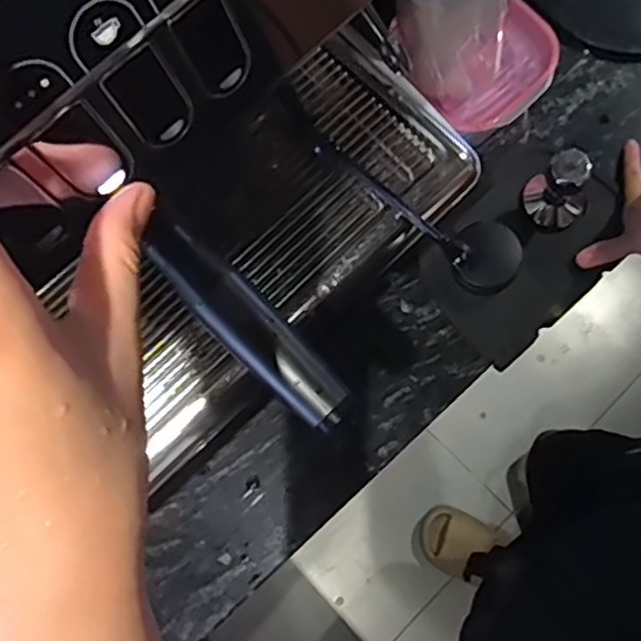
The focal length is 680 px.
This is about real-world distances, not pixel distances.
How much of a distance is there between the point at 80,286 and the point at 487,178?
1.703 ft

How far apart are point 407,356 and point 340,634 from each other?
94.2 centimetres

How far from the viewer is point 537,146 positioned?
668 mm

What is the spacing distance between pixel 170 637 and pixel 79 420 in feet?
1.618

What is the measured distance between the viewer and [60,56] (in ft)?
0.617

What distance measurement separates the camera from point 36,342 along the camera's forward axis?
0.164 m

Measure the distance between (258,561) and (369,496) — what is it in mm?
829

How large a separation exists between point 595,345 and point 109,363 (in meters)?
1.489

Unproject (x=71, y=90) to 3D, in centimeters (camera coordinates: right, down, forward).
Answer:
(-6.5, -6.1, 19.5)

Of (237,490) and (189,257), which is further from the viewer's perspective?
(237,490)

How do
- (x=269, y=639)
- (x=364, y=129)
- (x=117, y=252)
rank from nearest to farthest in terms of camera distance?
(x=117, y=252) → (x=364, y=129) → (x=269, y=639)

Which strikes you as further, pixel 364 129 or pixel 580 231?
pixel 580 231

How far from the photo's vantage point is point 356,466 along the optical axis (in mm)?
614

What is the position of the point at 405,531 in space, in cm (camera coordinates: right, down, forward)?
(18.2, 44.2, 139.0)

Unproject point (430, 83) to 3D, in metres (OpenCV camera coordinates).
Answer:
(0.104, -0.213, 0.624)

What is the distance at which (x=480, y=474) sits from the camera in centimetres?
138.0

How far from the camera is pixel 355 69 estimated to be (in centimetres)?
49.9

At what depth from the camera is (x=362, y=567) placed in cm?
138.4

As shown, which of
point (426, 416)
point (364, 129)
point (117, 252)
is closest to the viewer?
point (117, 252)

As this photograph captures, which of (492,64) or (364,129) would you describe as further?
(492,64)

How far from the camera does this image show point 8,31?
179mm

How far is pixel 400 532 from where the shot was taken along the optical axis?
4.561 ft

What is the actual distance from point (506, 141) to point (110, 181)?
21.17 inches
